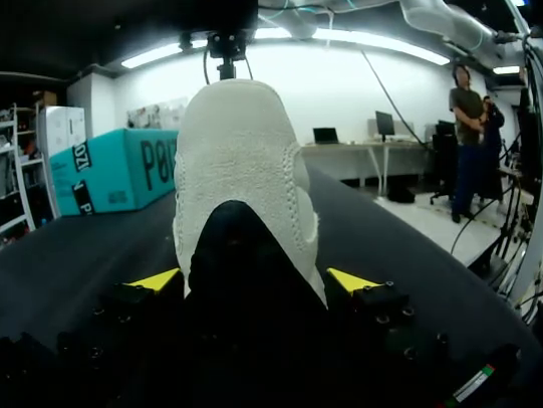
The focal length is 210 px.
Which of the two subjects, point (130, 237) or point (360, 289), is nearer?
point (360, 289)

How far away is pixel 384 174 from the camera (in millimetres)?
2798

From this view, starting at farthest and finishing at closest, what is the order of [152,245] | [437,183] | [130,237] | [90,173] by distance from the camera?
[437,183] > [90,173] > [130,237] > [152,245]

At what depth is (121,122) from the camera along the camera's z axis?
2.864 meters

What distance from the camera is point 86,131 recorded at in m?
2.239

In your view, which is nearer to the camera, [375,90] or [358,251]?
[358,251]

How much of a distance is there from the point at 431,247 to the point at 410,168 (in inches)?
154.48

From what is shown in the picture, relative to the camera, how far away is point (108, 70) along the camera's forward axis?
2.400 meters

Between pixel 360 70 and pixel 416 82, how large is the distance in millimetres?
1260

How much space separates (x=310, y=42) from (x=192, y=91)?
6.875 feet

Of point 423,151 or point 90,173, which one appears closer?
point 90,173

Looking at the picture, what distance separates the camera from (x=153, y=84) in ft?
9.016

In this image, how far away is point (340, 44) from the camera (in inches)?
105.30

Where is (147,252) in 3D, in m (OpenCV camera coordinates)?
(-0.129, 0.053, 0.191)

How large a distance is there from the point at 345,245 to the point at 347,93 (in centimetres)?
346.8

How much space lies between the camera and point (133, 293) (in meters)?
0.063

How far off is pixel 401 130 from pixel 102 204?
4.047m

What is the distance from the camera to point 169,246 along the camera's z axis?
20.4 cm

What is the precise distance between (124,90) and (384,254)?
4.236 m

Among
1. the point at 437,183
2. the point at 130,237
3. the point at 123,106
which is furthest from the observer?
the point at 437,183

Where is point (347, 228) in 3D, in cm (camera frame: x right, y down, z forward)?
(8.4, 2.7, 22.1)

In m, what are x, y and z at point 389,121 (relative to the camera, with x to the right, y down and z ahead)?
(1.905, -1.281, 2.805)

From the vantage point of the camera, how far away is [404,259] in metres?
0.150
